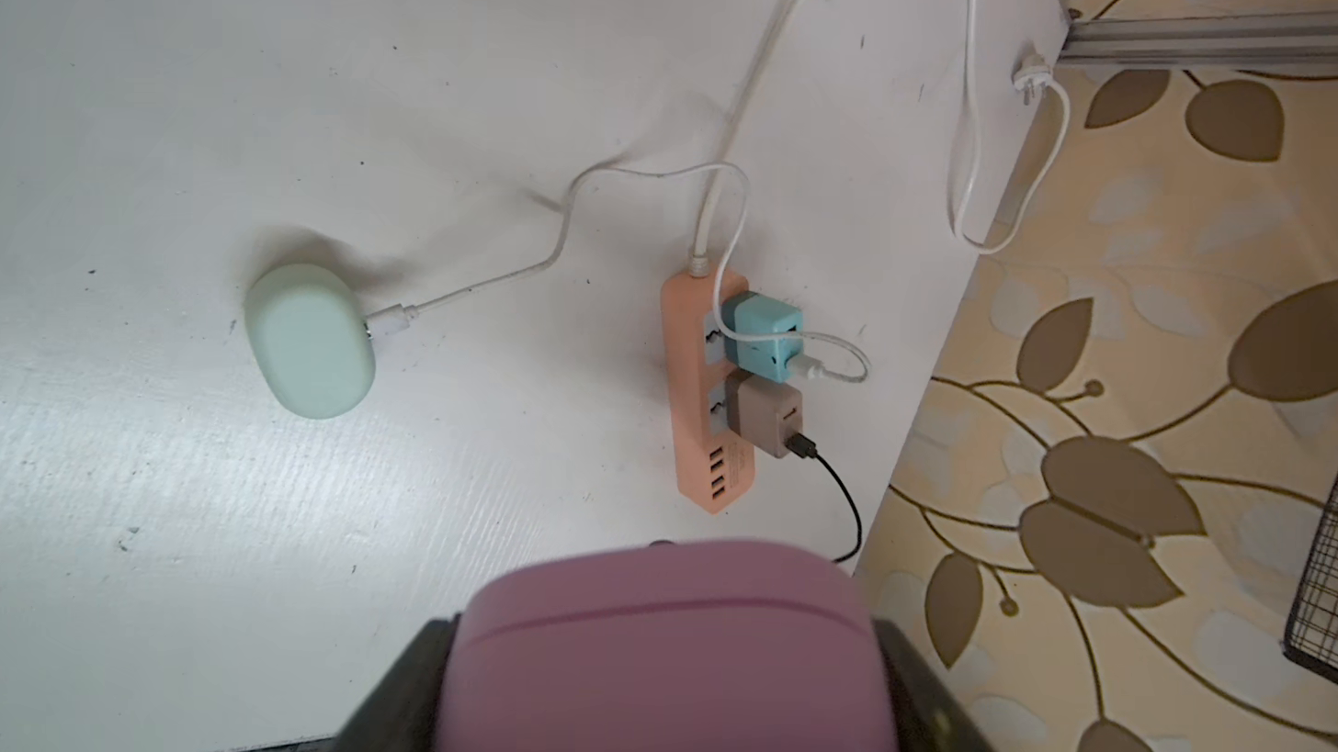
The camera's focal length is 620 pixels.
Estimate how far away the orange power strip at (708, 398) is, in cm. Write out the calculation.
Physical size ≈ 16.2 cm
Edges: (696, 277), (721, 511)
Apparent size = sqrt((721 - 696)^2 + (511 - 277)^2) = 235 px
Distance = focal length * physical size / apparent size = 620 * 16.2 / 235 = 42.7 cm
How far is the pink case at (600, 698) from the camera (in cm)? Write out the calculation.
Physical size ≈ 5.1 cm
Edges: (440, 698), (889, 698)
Apparent size = 889 - 440 = 449 px
Distance = focal length * physical size / apparent size = 620 * 5.1 / 449 = 7.0 cm
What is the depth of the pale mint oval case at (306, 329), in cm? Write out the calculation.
Physical size ≈ 6.0 cm
Edges: (284, 266), (336, 415)
Apparent size = sqrt((336 - 284)^2 + (415 - 266)^2) = 158 px
Distance = focal length * physical size / apparent size = 620 * 6.0 / 158 = 23.5 cm
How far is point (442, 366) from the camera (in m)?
0.305
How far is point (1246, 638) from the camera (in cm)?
51.9
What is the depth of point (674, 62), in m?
0.350
